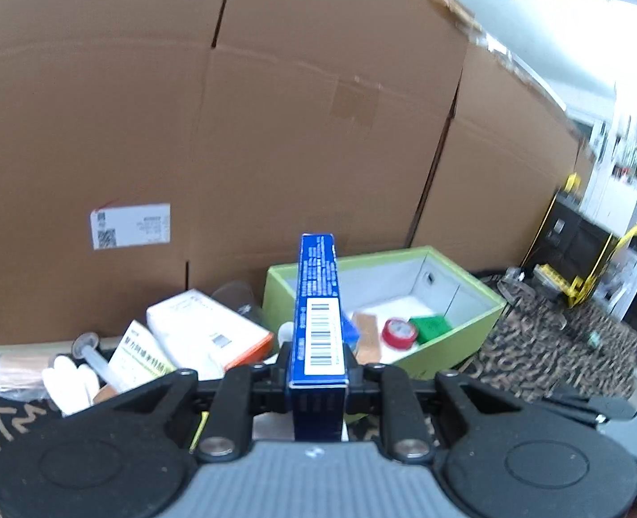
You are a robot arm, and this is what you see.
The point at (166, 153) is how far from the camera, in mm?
271 millimeters or so.

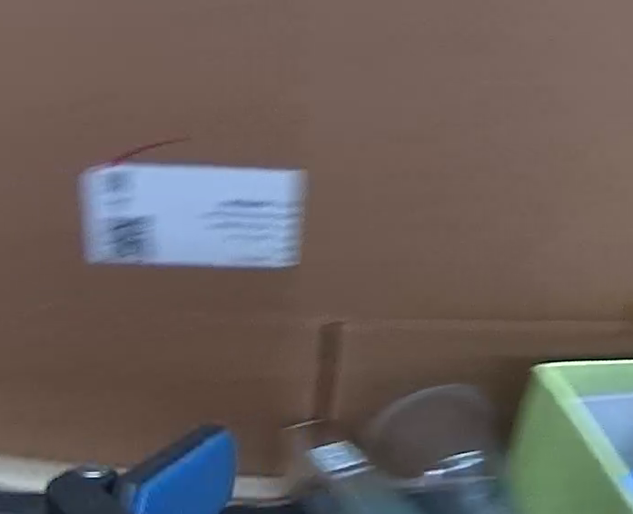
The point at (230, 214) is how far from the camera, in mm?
262 millimeters or so.

